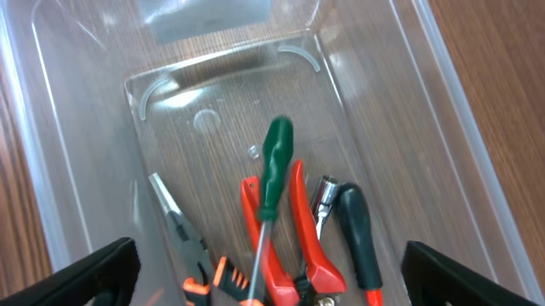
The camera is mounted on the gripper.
**Is the separation between the spot at pixel 233,270 and the camera under 0.088 meters?**
No.

**What's the distance to the spot at pixel 127,148 from the camera position? Reply in plain English.**
The depth is 0.203 meters.

**In this picture, how far from the camera is the green-handled screwdriver? Reply in plain English.**
0.183 meters or so.

